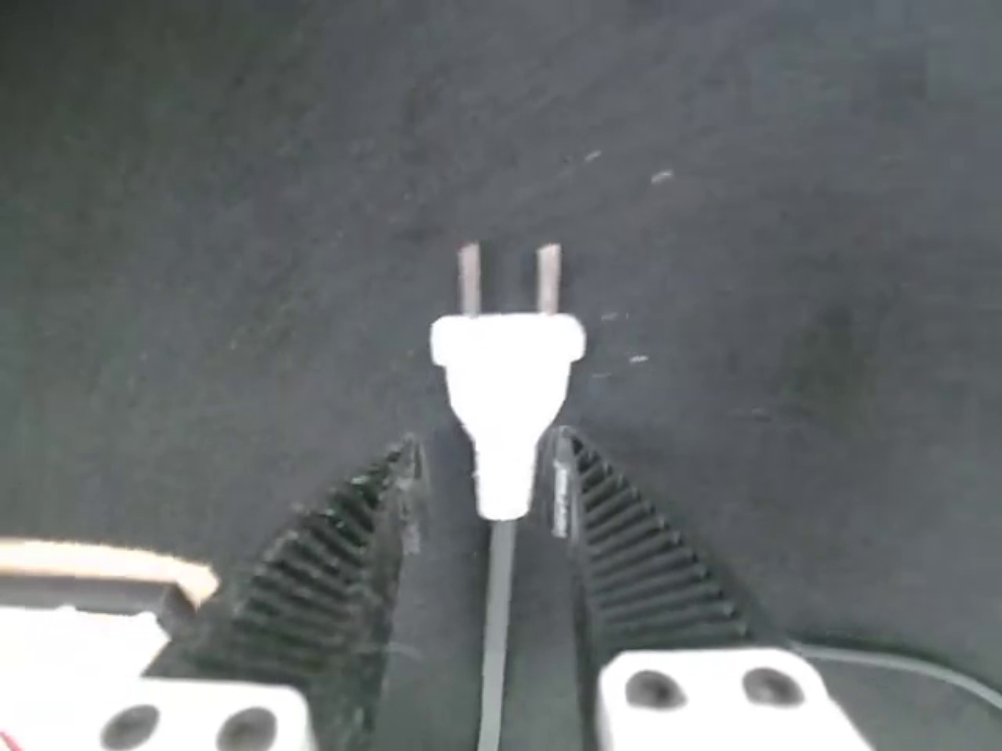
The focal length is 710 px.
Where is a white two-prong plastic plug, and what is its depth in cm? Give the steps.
Position in the image: (506, 360)
Opposite edges: (450, 394), (582, 355)
Size in pixels = √((582 − 450)² + (394 − 355)²) = 138 px
Physical size ≈ 2.4 cm
Distance from the camera = focal length × physical size / size in pixels = 710 × 2.4 / 138 = 12.3 cm
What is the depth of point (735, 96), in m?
0.11
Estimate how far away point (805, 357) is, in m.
0.13
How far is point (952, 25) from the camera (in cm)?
11.0
